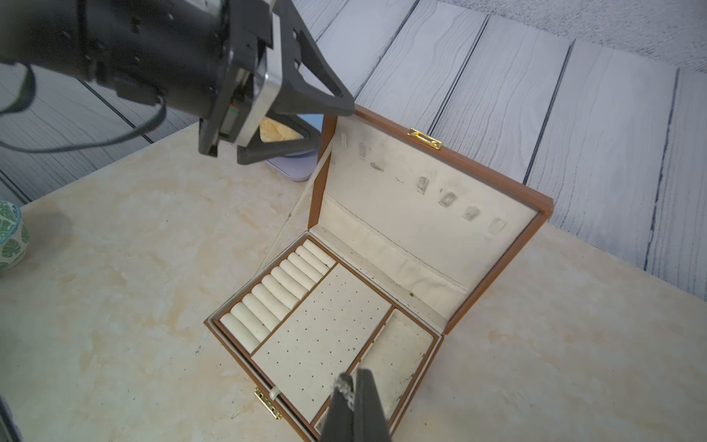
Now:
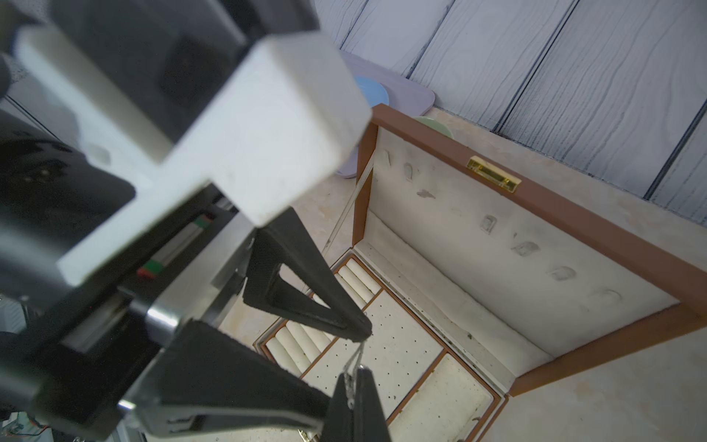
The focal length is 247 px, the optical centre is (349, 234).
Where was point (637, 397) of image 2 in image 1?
[525, 335]
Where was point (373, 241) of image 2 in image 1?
[327, 224]
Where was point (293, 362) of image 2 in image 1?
[250, 333]
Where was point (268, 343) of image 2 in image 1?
[224, 317]
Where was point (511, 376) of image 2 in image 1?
[444, 320]
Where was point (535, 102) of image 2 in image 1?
[443, 133]
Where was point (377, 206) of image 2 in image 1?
[333, 188]
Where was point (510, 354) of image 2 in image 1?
[442, 299]
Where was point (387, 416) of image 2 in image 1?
[347, 365]
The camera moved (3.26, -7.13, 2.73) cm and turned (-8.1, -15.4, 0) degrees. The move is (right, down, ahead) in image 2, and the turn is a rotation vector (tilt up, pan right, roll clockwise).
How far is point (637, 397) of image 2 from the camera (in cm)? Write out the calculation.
Match in image 1: (525, 335)
Lens distortion: small, but non-square pixels can throw off triangulation
Depth by eye ≈ 26.1 cm
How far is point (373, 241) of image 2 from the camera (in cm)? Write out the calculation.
Match in image 1: (327, 224)
Lens distortion: small
Corrected for the turn = (327, 224) rotated by (8.1, 15.4, 0) degrees = (394, 188)
Shift in y = 188 − 241 = -53 px
Pixels from centre = 188 − 234 = -46 px
Depth = (focal length × move down − pixels from centre × move ahead) ÷ shift = (247 × (-7.13) − (-46) × 2.73) ÷ (-53) = (-1761.11 − (-125.58)) ÷ (-53) = -1635.53 ÷ (-53) = 30.9 cm
